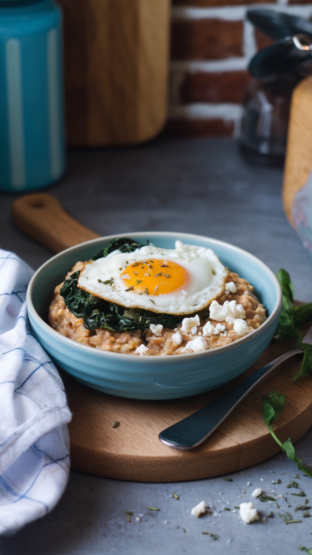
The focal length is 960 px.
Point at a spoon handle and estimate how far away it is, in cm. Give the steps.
Location: (215, 410)
Endpoints: (167, 446), (299, 348)
Apparent span = √((299 − 167)² + (446 − 348)²) = 164 px
True span ≈ 10.2 cm
Depth = focal length × true span ÷ apparent span = 960 × 10.2 ÷ 164 = 59.7 cm
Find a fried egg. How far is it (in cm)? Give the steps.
Location: (157, 278)
Endpoints: (79, 278), (226, 278)
Apparent span = 226 − 79 = 147 px
True span ≈ 9.9 cm
Depth = focal length × true span ÷ apparent span = 960 × 9.9 ÷ 147 = 64.7 cm
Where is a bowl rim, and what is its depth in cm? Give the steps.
Location: (146, 357)
Endpoints: (28, 304), (282, 297)
Apparent span = √((282 − 28)² + (304 − 297)²) = 254 px
True span ≈ 16.1 cm
Depth = focal length × true span ÷ apparent span = 960 × 16.1 ÷ 254 = 60.9 cm
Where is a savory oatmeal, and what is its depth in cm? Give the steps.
Location: (158, 326)
Endpoints: (50, 308), (262, 304)
Apparent span = √((262 − 50)² + (308 − 304)²) = 212 px
True span ≈ 13.9 cm
Depth = focal length × true span ÷ apparent span = 960 × 13.9 ÷ 212 = 62.9 cm
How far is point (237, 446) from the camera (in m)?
0.591
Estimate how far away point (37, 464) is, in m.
0.577
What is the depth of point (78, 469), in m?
0.598
